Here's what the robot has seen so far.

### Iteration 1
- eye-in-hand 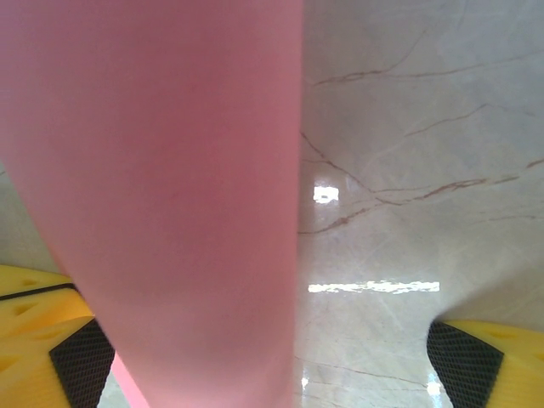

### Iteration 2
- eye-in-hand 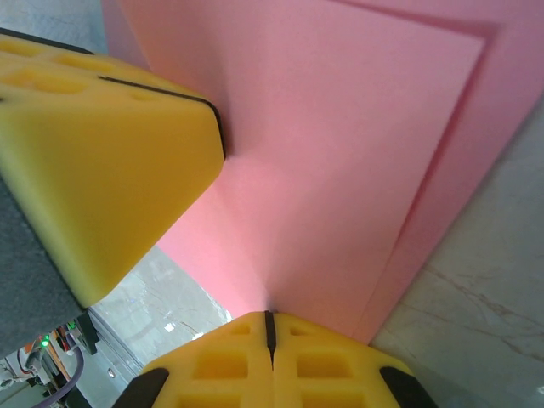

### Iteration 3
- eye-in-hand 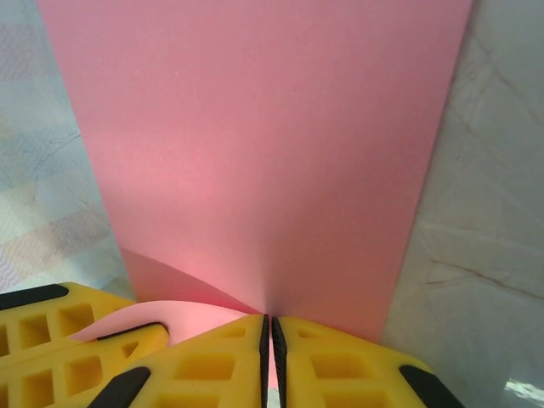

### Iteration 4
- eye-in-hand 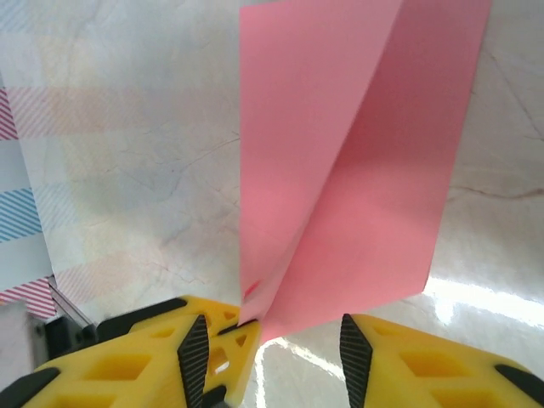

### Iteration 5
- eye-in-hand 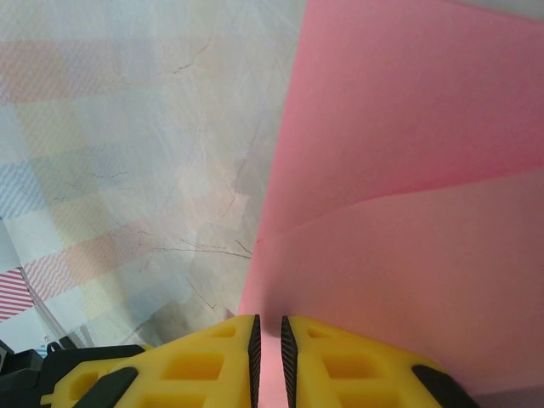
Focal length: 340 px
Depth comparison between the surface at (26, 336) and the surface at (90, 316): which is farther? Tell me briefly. The surface at (26, 336).
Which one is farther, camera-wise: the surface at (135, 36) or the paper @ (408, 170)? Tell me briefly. The more distant is the surface at (135, 36).
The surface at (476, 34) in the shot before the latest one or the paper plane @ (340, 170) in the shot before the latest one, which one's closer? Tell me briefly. the surface at (476, 34) in the shot before the latest one
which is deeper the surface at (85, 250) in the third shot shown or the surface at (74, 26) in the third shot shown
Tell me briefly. Farther: the surface at (85, 250) in the third shot shown
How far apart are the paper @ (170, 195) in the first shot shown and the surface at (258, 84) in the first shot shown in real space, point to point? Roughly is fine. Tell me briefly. ~35 mm
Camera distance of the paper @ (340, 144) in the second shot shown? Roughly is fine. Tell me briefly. Depth: 57 mm.
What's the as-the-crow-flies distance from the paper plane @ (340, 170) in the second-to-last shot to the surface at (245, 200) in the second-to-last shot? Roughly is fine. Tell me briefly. Around 65 mm.
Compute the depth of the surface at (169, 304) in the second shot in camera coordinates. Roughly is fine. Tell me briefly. Roughly 145 mm.
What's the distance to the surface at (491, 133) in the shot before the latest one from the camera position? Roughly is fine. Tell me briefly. Looks like 100 mm.
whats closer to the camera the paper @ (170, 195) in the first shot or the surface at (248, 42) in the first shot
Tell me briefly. The surface at (248, 42) in the first shot, I think.
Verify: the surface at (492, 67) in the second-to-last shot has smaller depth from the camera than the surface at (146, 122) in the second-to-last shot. Yes.
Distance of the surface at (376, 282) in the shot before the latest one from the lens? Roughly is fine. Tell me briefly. Its depth is about 141 mm.
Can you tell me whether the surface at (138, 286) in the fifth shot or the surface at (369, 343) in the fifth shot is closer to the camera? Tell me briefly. That's the surface at (369, 343) in the fifth shot.
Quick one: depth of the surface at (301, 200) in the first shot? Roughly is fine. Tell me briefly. The surface at (301, 200) in the first shot sits about 74 mm away.
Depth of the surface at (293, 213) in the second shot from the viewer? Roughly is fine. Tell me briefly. Estimated at 71 mm.
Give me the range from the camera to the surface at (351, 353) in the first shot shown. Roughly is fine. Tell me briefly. Roughly 102 mm from the viewpoint.
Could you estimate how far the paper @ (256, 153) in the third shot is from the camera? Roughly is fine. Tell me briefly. Close to 71 mm.
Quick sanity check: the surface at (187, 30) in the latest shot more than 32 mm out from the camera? Yes.
